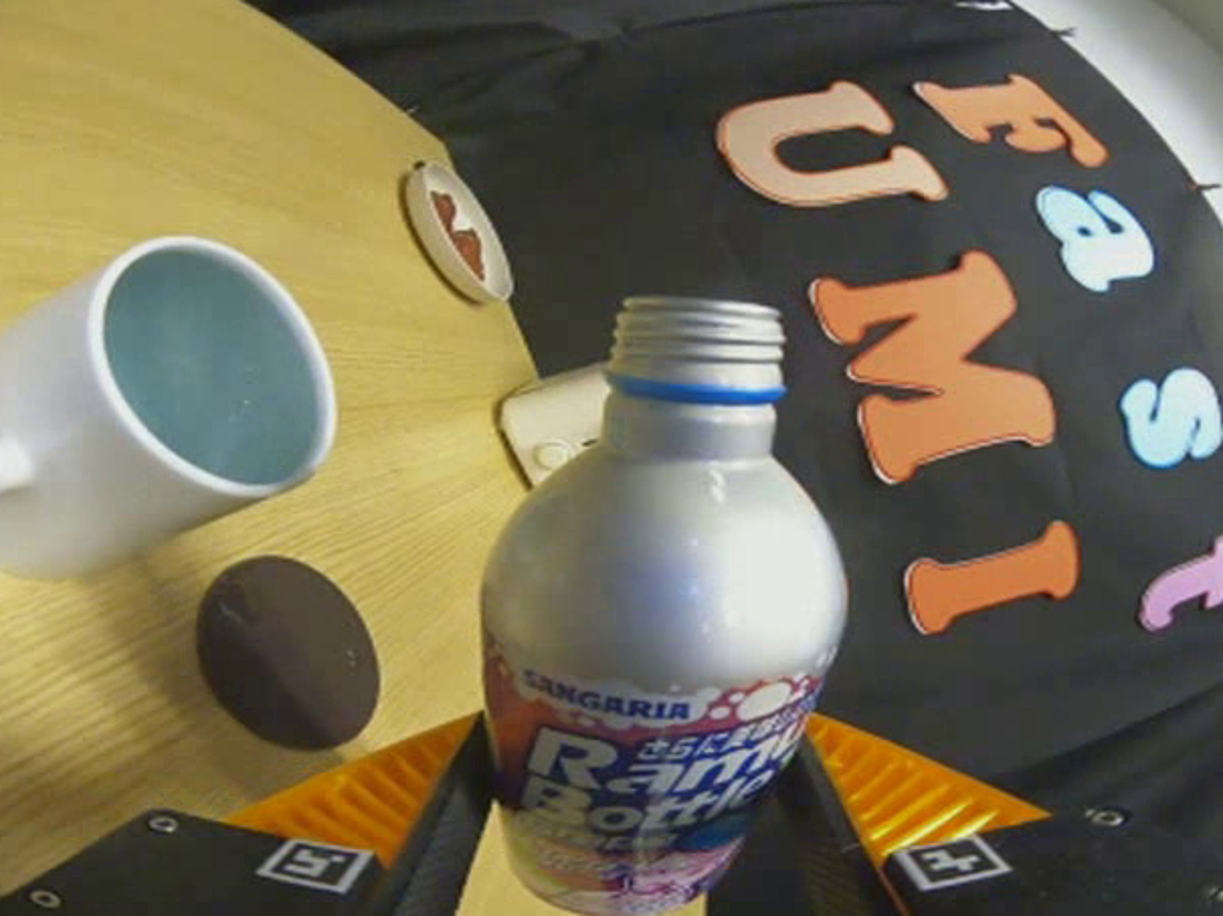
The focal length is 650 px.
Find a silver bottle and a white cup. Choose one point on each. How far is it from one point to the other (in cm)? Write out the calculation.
Silver bottle: at (662, 585), depth ≈ 9.7 cm
White cup: at (114, 415), depth ≈ 9.6 cm
Difference in the image plane ≈ 10.8 cm
Depth difference = 9.7 − 9.6 = 0.1 cm
Straight-line distance = √(difference in the image plane² + depth difference²) = √(10.8² + 0.1²) = 10.8 cm
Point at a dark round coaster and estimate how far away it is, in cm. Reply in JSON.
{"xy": [288, 652], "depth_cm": 22.7}
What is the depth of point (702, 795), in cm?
11.0
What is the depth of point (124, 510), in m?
0.116
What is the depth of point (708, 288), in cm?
85.6
